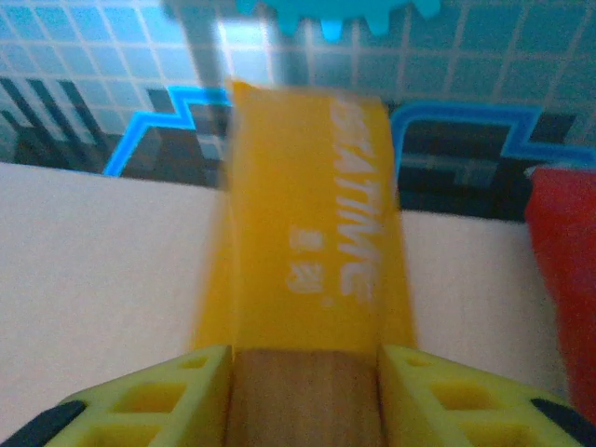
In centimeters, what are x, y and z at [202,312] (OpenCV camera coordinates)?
(-3.7, 3.3, 13.9)

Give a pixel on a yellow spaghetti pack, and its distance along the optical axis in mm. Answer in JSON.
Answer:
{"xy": [312, 223], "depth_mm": 123}

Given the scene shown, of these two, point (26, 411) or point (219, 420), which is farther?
point (26, 411)

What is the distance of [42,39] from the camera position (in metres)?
0.36

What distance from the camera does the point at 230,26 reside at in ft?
0.98

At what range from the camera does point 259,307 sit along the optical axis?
0.353ft

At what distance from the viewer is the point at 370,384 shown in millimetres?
94

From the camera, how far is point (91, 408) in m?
0.06

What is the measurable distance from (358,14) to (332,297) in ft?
0.80

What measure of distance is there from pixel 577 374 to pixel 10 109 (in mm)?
586

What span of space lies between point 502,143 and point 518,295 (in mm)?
236

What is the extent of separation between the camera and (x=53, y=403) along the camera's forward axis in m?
0.12

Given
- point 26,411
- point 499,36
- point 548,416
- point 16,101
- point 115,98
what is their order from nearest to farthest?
point 548,416 → point 26,411 → point 499,36 → point 115,98 → point 16,101

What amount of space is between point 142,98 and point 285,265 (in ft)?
1.13

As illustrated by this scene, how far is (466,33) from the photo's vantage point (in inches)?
10.23

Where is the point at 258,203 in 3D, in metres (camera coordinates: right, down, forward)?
(-0.015, -0.008, 0.130)

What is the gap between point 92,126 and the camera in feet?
1.42
